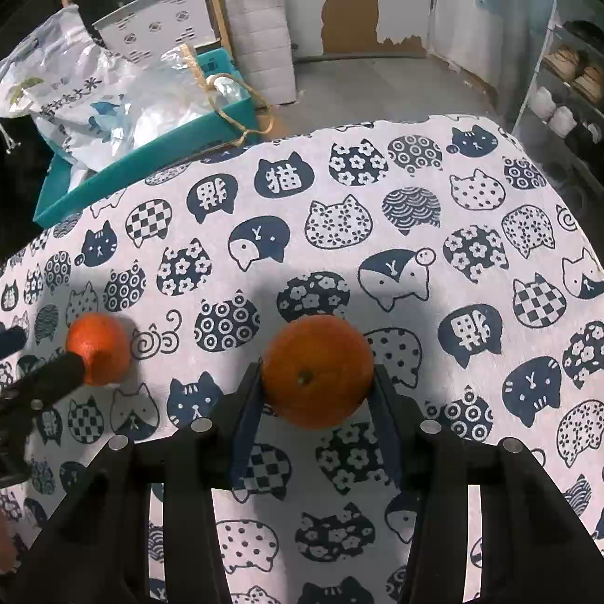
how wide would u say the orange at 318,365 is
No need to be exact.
The orange at 318,365 measures 4 cm across.
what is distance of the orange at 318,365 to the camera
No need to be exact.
From the look of it, the orange at 318,365 is 10 cm from the camera.
